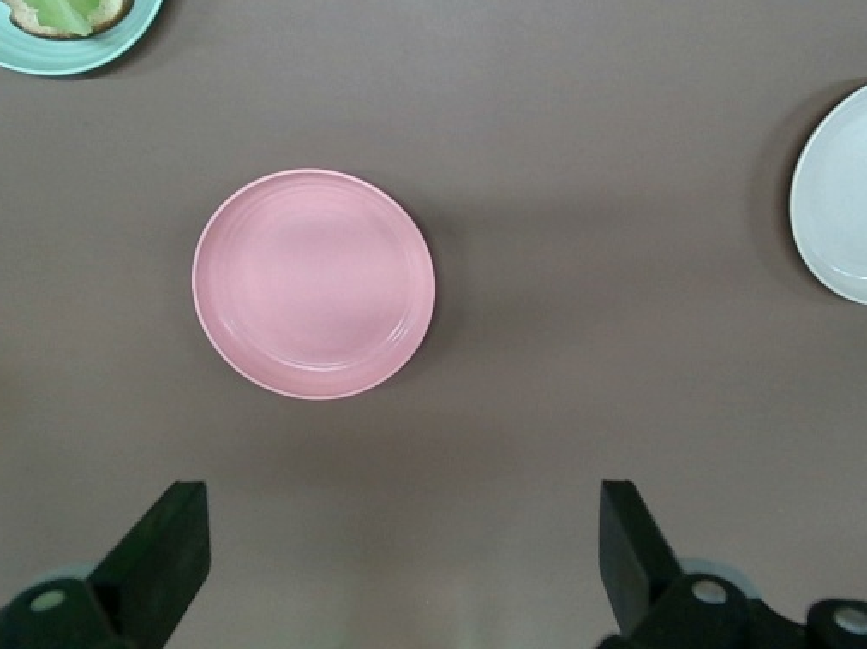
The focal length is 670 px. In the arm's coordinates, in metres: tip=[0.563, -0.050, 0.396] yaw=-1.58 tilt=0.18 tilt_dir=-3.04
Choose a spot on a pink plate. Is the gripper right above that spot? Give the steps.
Pink plate: pixel (314, 273)
Spot straight below the gripper: (424, 193)
Gap right in the picture ≈ -0.094 m
Gap up in the picture ≈ -0.065 m
Picture right, in the arm's axes = (cos(yaw), sin(yaw)) = (cos(-1.58), sin(-1.58)) = (-0.009, -1.000)
Picture up, in the arm's axes = (-sin(yaw), cos(yaw)) = (1.000, -0.009)
Move = gap right × picture right + gap up × picture up = -0.094 × (-0.009, -1.000) + (-0.065) × (1.000, -0.009) = (-0.064, 0.095) m
New position = tip + move = (0.563, -0.050) + (-0.064, 0.095) = (0.499, 0.045) m
Distance to move = √((-0.064)² + 0.095²) = 0.115 m
Lined up (within 0.02 m)? 0.115 ≥ 0.02, so no
